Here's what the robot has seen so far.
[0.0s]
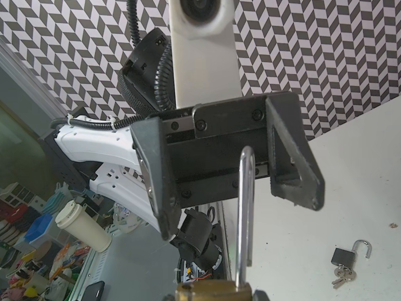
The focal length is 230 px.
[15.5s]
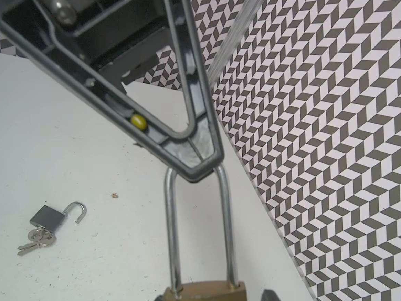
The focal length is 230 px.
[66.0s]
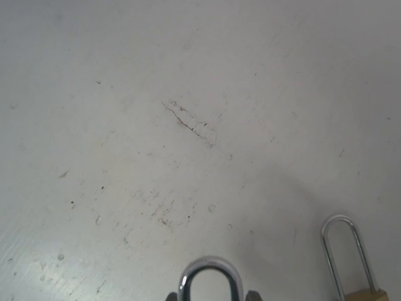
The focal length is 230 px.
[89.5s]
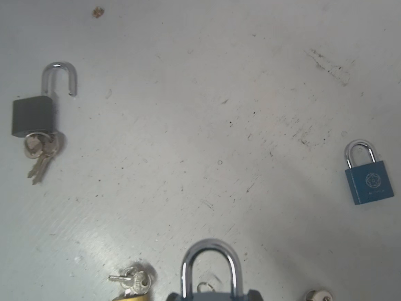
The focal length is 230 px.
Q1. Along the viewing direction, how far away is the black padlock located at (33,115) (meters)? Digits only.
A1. 0.204

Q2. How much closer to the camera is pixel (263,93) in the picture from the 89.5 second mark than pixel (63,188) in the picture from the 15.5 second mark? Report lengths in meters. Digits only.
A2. 0.188

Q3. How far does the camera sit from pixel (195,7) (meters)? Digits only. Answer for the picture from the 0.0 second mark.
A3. 0.140

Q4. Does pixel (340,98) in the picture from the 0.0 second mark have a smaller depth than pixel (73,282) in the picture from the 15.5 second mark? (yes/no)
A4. No

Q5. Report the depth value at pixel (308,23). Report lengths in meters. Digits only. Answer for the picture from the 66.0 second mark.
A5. 0.163

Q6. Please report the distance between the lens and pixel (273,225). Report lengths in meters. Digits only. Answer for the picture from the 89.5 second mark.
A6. 0.162

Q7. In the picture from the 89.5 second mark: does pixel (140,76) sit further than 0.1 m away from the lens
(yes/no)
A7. Yes

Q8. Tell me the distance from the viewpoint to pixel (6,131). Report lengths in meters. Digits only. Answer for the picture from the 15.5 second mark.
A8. 0.394

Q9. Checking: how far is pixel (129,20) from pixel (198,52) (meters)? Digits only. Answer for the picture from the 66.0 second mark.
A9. 0.051

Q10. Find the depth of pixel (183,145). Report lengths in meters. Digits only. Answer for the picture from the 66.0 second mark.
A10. 0.148

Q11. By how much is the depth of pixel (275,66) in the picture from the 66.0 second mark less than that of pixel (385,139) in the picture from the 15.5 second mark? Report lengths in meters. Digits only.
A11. 0.274

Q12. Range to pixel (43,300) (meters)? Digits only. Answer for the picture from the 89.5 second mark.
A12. 0.174

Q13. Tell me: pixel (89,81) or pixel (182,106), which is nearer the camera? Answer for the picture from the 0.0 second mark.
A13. pixel (182,106)

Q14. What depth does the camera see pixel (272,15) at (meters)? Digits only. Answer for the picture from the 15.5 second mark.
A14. 0.640

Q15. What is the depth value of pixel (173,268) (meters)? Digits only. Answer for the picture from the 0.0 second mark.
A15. 0.578

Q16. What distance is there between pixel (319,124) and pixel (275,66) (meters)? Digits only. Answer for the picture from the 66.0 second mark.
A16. 0.046

